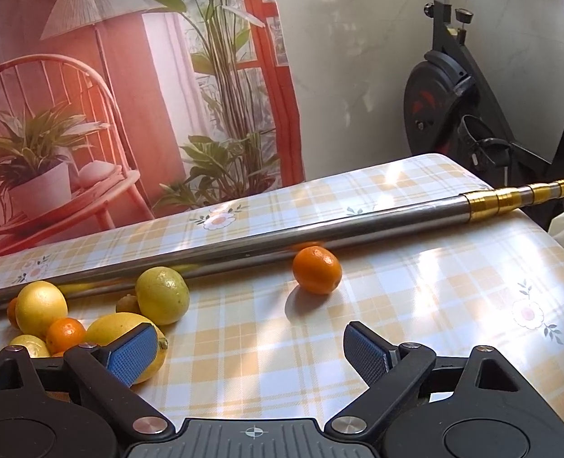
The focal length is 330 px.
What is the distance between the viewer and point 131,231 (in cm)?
41.9

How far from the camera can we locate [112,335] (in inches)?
7.75

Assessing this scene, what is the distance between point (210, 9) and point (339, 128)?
2.624 feet

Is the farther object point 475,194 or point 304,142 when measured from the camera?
point 304,142

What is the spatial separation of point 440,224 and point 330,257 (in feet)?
0.41

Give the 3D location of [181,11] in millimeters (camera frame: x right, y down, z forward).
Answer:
(-216, -506, 635)

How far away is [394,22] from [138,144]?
3.632 ft

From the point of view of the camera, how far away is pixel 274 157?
3.153ft

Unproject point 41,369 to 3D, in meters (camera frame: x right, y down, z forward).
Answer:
(-0.066, 0.039, 0.071)

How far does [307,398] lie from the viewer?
194mm

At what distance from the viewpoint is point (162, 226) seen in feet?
1.36

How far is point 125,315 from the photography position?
21.2cm

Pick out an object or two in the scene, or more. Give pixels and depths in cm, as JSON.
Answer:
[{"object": "metal pole", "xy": [220, 247], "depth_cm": 30.0}, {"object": "lone orange", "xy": [317, 270], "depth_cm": 25.7}, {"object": "checked tablecloth", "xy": [423, 293], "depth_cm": 25.0}]

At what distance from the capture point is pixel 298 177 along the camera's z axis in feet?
3.54

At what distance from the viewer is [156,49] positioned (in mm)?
637

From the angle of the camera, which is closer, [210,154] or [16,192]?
[16,192]

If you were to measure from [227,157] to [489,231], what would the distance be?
69.5 cm

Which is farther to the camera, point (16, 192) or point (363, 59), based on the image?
point (363, 59)
